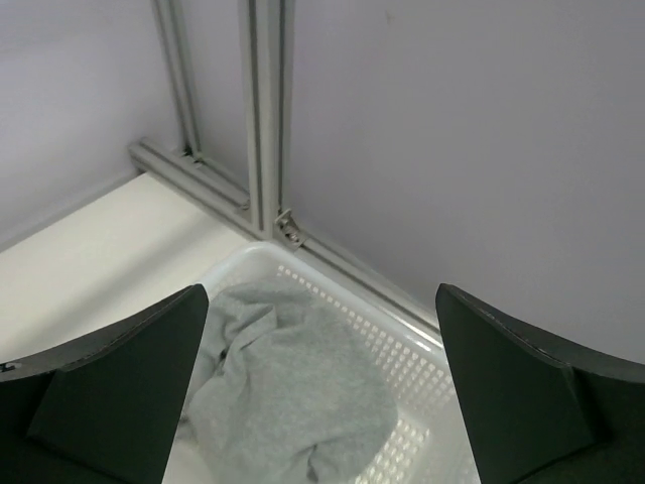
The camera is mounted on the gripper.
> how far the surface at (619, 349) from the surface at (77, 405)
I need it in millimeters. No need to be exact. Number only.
542
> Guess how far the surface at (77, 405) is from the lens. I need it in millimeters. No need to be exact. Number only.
74
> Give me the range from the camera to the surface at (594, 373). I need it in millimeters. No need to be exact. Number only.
66
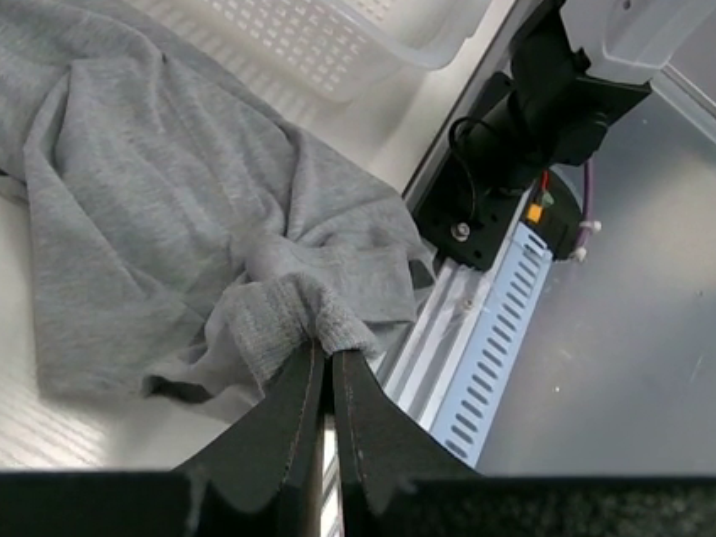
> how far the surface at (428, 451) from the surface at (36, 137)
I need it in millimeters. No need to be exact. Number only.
337
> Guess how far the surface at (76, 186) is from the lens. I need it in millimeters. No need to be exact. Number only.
354
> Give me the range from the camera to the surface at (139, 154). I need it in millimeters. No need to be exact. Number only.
392
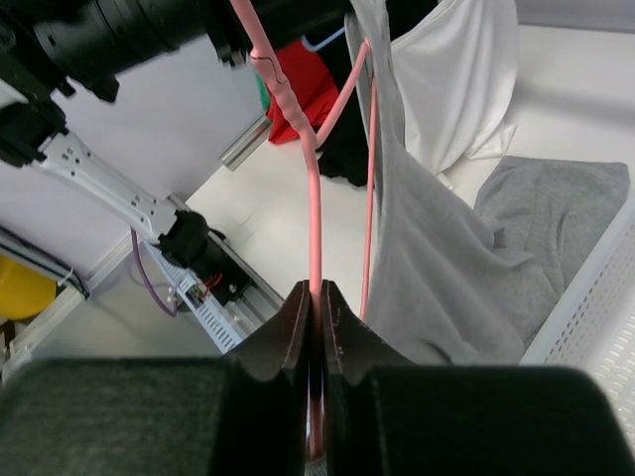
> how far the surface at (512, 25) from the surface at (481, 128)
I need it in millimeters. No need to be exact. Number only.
147
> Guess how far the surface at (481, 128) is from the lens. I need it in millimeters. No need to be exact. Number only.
614
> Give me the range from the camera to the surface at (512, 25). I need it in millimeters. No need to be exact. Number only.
557
